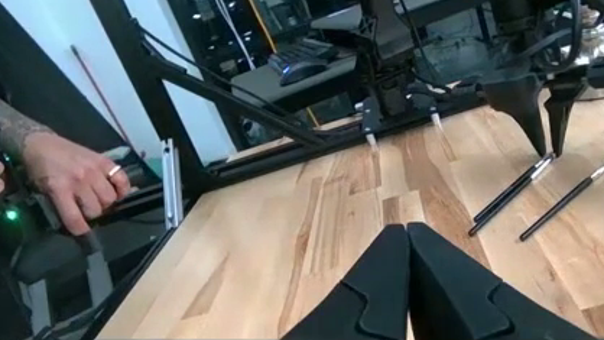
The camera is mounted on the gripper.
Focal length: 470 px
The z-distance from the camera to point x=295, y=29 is 363.9 centimetres.
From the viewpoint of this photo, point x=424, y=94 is 75.1 centimetres away.
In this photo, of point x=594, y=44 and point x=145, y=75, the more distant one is point x=145, y=75.
